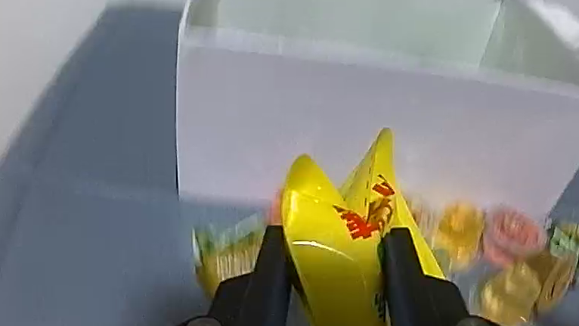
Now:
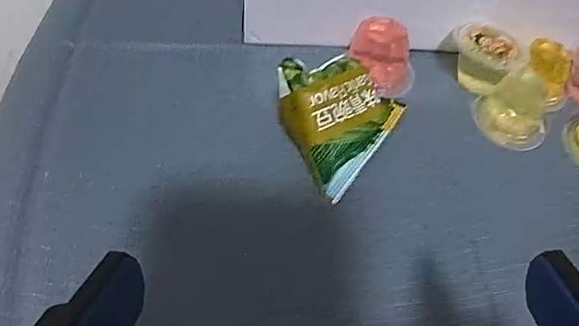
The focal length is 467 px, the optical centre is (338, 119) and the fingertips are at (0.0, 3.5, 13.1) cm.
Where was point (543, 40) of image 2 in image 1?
[456, 206]
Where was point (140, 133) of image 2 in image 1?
[80, 275]
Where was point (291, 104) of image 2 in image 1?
[200, 273]
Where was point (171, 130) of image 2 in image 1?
[106, 276]
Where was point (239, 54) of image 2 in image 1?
[174, 207]
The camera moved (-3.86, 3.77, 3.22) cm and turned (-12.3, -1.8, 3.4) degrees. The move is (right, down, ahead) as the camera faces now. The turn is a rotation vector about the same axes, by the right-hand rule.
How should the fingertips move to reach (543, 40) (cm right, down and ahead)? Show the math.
Same point in image 1: (456, 206)
Lens distortion: too large to triangulate
Estimated depth: about 27.4 cm
Right of the camera: about 13.0 cm
Down from the camera: about -5.0 cm
From the fingertips = (right, down, depth) - fingertips = (13.0, -5.0, 27.4) - (0.0, 3.5, 13.1) = (13.0, -8.5, 14.3) cm
Is that point where the fingertips would close? no
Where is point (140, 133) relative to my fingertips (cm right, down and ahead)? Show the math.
Same point in image 1: (80, 275)
Lens distortion: too large to triangulate
Estimated depth: about 21.8 cm
Right of the camera: about -9.9 cm
Down from the camera: about 0.7 cm
From the fingertips = (right, down, depth) - fingertips = (-9.9, 0.7, 21.8) - (0.0, 3.5, 13.1) = (-9.9, -2.8, 8.7) cm
Is that point where the fingertips would close? no
